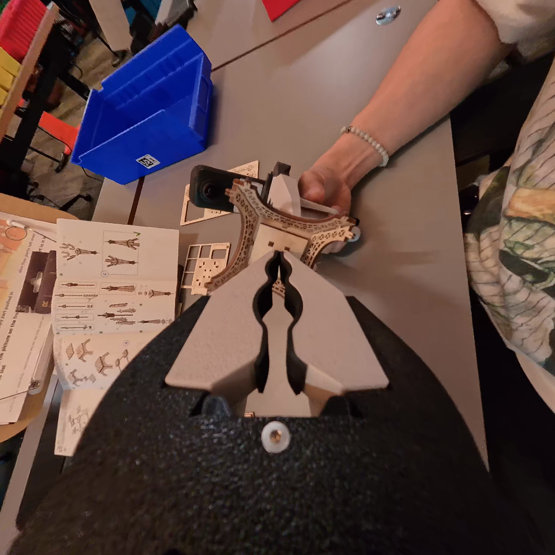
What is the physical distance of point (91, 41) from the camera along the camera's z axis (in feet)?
11.670

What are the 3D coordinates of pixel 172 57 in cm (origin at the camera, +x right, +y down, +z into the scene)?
(-21.6, -45.5, 48.1)

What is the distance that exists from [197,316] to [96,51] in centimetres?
525.4

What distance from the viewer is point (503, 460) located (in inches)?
9.16

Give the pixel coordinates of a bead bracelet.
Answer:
[369, 140]

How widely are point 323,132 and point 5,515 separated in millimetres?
895

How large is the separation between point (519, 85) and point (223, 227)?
433mm

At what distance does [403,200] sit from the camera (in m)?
0.283

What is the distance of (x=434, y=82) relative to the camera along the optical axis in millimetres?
258

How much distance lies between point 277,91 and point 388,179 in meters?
0.288

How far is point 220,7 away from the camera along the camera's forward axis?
607mm

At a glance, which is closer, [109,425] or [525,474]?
[109,425]

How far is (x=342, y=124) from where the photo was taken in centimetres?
34.9

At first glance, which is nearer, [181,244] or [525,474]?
[525,474]

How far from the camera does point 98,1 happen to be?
2.172 meters

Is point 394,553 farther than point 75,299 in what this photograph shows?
No

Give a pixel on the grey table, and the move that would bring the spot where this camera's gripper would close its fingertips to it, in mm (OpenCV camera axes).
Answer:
[330, 105], offset (84, -257, 215)

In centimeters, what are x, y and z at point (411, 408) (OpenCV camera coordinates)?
(3.4, 3.3, 5.9)

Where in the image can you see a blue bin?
[144,114]

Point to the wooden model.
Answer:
[280,238]

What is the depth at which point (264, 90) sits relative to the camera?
44.4 cm
